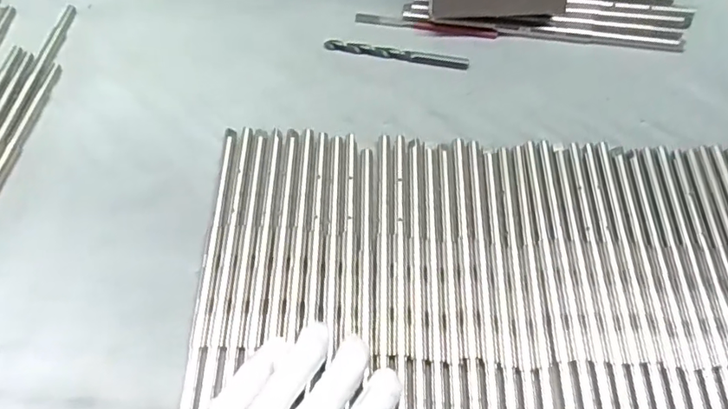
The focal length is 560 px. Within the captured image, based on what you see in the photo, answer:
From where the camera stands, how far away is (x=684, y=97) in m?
0.41

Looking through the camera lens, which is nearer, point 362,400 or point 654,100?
point 362,400

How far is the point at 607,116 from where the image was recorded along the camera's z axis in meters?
0.40

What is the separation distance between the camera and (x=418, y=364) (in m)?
0.31

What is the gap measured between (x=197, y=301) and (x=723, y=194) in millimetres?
336

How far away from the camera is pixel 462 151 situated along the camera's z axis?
0.37m

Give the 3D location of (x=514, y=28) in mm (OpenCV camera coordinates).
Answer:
(113, -132, 419)

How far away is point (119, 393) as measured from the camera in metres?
0.30

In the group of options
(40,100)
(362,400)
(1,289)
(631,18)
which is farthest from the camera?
(631,18)

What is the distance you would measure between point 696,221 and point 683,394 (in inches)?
4.33

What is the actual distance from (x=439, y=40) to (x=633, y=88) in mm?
145

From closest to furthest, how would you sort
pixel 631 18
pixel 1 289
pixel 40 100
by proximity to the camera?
pixel 1 289 → pixel 40 100 → pixel 631 18

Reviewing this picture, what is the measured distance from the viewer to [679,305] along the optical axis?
0.33 metres

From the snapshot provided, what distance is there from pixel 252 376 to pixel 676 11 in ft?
1.33

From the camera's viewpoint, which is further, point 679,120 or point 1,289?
point 679,120

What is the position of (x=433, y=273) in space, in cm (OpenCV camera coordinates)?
(4.2, 4.1, 33.3)

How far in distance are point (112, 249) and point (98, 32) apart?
17.4 centimetres

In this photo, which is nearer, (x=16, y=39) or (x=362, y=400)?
(x=362, y=400)

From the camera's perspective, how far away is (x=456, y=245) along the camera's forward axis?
0.34 meters

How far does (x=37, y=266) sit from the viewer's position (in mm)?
331

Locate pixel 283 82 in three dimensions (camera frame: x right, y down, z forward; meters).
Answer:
(-0.057, -0.086, 0.395)

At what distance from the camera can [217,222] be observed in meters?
0.34

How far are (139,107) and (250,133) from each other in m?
0.08
